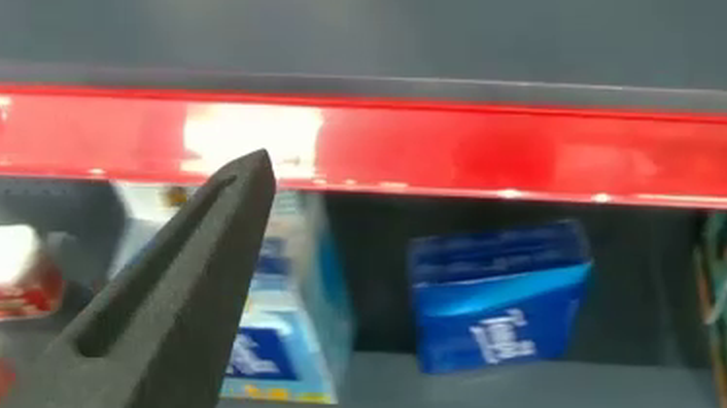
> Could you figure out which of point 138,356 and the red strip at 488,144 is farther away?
The red strip at 488,144.
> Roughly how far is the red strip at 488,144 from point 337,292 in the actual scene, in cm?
37.8 centimetres.
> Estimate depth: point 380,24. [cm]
28.8 centimetres.
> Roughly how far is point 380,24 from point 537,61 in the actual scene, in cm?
7.4 centimetres.
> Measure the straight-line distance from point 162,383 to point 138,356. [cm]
0.5 centimetres.
